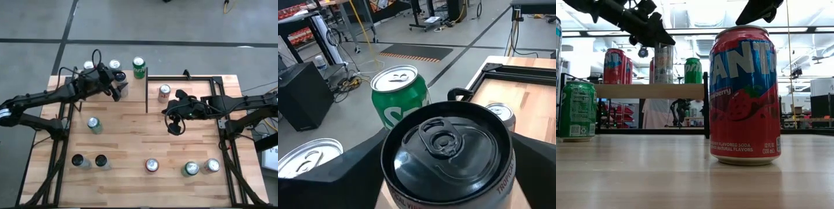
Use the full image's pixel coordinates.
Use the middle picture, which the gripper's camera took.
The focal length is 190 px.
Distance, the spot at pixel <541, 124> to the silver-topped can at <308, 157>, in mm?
Around 481 millimeters
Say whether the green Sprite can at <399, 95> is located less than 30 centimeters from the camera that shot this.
Yep
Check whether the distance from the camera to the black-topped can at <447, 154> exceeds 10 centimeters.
Nope
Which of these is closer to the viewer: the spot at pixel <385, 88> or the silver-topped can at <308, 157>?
The silver-topped can at <308, 157>
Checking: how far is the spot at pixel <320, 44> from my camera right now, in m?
Around 3.038 meters
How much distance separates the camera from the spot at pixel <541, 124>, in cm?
Around 43.2 centimeters
